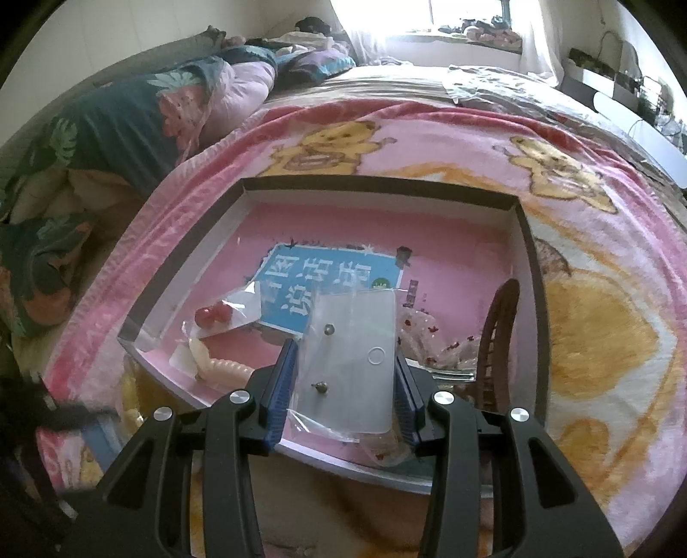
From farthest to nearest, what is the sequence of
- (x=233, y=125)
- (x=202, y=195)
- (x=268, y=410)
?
(x=233, y=125) > (x=202, y=195) > (x=268, y=410)

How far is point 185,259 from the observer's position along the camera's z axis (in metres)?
0.231

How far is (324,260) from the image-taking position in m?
0.221

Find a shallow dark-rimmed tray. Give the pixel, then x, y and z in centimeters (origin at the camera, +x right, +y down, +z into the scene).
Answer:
[387, 187], at (4.3, -8.8, 23.3)

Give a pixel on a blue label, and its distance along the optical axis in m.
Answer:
[326,275], 0.208 m

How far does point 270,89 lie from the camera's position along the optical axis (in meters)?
0.745

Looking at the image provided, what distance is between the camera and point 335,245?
9.13 inches

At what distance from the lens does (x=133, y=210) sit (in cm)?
43.3

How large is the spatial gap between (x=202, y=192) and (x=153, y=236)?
0.107m

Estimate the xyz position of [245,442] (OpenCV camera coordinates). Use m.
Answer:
(-0.028, 0.047, 0.063)

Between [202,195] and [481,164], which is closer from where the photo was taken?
[481,164]

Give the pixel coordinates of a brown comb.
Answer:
[498, 344]

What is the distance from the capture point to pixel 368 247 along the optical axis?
222mm

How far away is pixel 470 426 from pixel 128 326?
25.1 centimetres

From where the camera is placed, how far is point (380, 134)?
1.258ft

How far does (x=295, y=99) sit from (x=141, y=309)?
33.02 inches

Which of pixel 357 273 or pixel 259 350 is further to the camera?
pixel 357 273

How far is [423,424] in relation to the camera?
0.069 m

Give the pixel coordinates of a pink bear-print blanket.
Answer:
[601, 344]

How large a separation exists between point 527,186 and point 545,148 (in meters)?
0.175

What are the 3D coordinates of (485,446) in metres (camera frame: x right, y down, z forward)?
(0.045, 0.052, 0.062)
